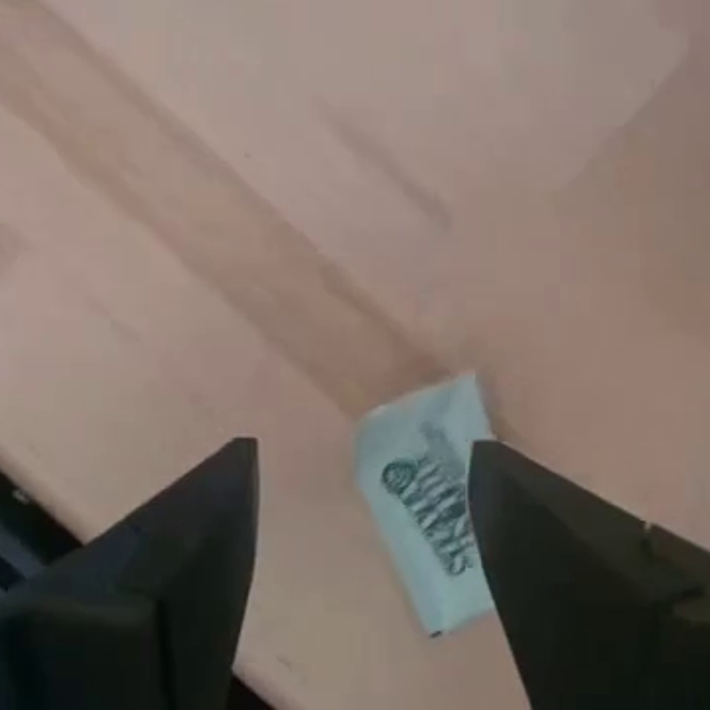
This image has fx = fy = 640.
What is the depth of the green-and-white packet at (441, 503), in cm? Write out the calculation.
Physical size ≈ 6.1 cm
Endpoints: (405, 395), (479, 616)
Size in the image = √((479 - 405)² + (616 - 395)²) = 233 px
Distance = focal length × physical size / size in the image = 640 × 6.1 / 233 = 16.8 cm
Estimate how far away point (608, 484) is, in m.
0.159
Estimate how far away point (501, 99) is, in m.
0.155
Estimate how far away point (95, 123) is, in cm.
16.6
